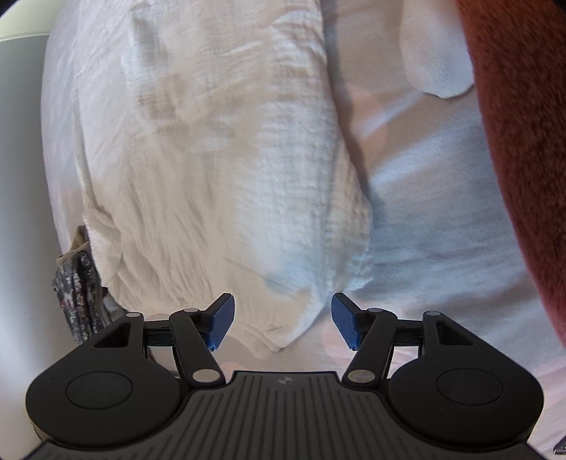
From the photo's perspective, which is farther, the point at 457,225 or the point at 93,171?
the point at 93,171

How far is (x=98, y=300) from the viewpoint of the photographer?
392 mm

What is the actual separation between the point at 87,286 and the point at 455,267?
1.734 ft

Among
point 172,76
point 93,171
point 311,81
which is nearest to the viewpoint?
point 311,81

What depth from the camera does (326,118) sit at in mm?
128

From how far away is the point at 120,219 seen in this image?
0.299 meters

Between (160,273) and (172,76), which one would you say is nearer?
(172,76)

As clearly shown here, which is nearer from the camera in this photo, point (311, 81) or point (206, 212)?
point (311, 81)

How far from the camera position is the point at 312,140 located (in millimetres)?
135

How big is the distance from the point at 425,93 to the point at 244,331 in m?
0.218

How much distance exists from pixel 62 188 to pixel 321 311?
0.737 metres

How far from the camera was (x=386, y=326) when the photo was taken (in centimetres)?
8.7

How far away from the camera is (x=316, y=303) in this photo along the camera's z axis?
0.163m

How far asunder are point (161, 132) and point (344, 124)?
165 mm

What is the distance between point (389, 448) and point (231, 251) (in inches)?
6.85

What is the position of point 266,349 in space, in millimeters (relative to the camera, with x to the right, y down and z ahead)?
(-15, 95, 210)

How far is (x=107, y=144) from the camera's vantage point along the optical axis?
0.280 m

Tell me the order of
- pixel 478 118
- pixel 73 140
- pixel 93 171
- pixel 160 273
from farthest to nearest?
pixel 73 140 > pixel 93 171 > pixel 160 273 > pixel 478 118

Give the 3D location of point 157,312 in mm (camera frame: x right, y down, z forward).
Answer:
(-171, 101, 314)

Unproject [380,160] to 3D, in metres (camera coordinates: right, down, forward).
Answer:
(0.048, -0.039, 0.123)

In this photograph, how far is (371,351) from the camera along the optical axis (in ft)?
0.235

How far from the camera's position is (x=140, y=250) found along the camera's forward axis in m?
0.286

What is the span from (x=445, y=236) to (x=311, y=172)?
79 millimetres
